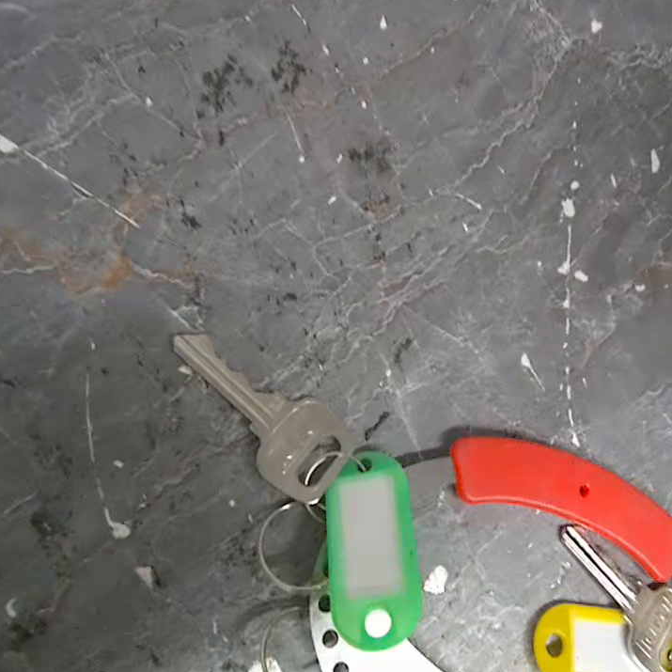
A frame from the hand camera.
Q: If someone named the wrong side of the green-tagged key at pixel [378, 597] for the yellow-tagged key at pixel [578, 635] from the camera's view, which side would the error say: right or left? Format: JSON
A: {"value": "left"}
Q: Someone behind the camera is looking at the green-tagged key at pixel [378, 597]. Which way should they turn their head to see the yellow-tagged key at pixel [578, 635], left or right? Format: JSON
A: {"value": "right"}
